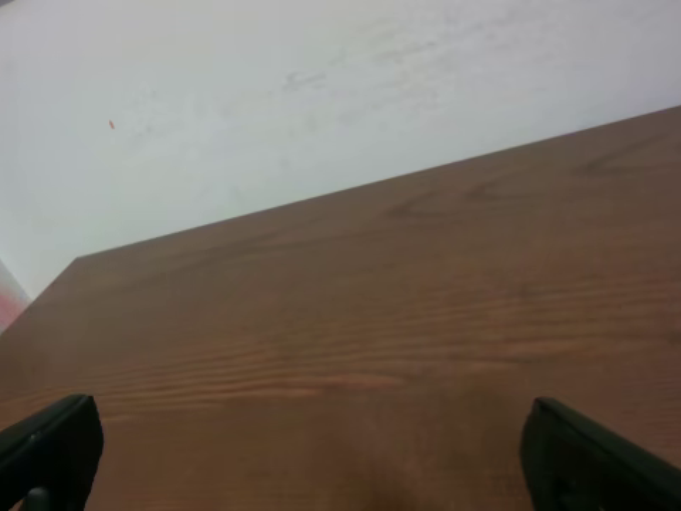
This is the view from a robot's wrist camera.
Prompt: How do the surface at (579,334) and the surface at (280,236) compare, which is closer to the camera?
Response: The surface at (579,334).

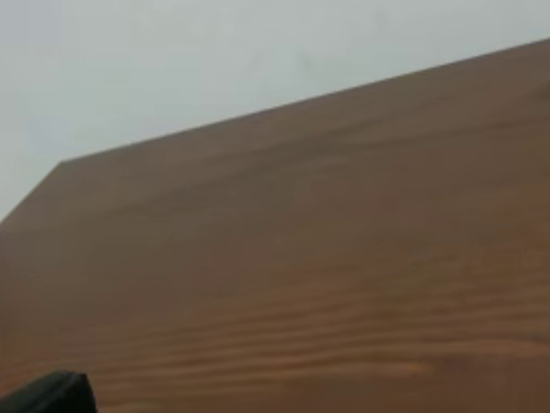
Prompt: How do the surface at (5,385) and the surface at (131,205) compare, which is closer to the camera?
Response: The surface at (5,385).

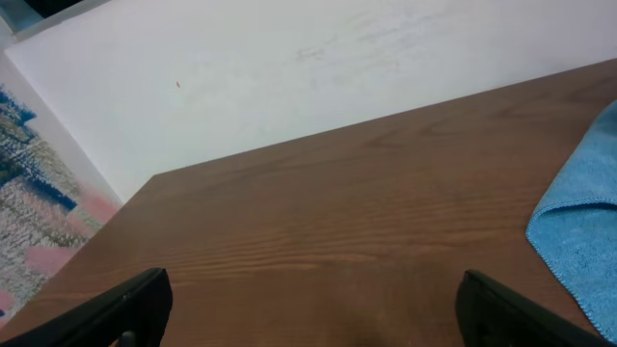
Prompt: How do the surface at (97,170) and the surface at (476,262) compare, which is closer to the camera?
Response: The surface at (476,262).

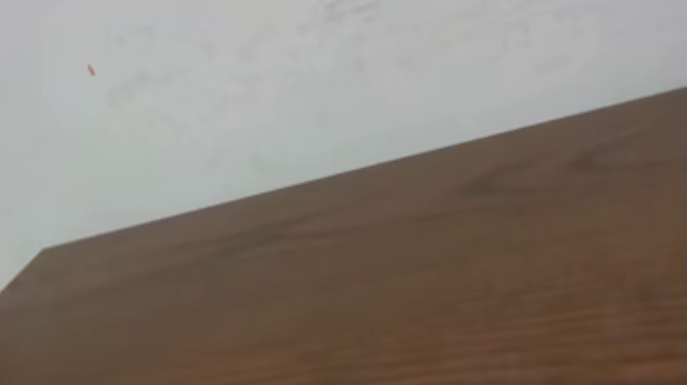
Prompt: How do the surface at (10,151) and the surface at (483,309) compare, which is closer to the camera?
Response: The surface at (483,309).

